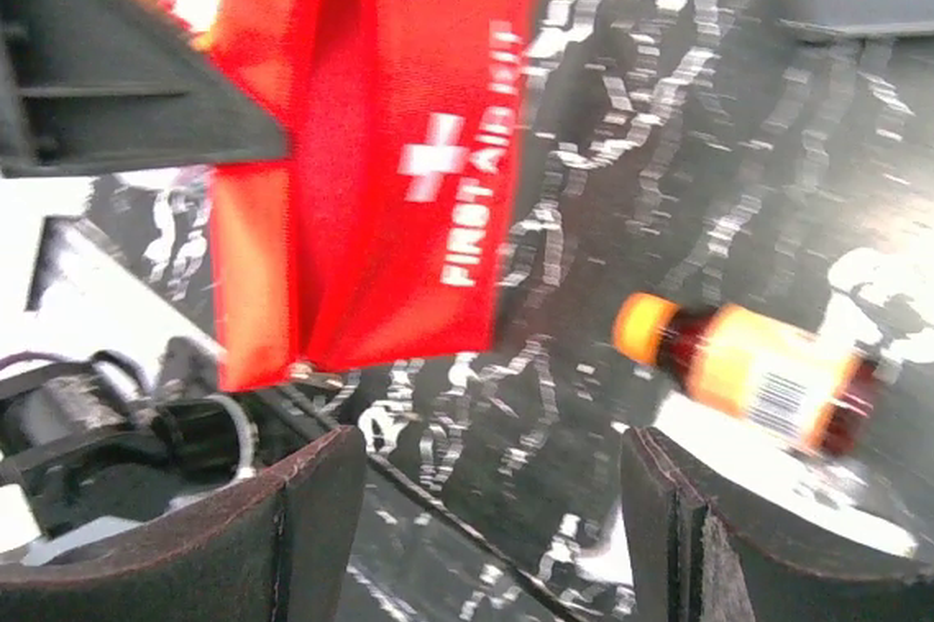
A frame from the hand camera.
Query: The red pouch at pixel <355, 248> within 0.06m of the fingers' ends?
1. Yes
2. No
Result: 2.
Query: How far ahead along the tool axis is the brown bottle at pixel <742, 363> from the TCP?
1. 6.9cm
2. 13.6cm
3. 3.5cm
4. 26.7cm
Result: 1.
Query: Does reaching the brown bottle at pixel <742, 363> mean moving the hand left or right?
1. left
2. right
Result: 2.
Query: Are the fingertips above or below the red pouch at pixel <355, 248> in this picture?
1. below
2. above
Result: 1.
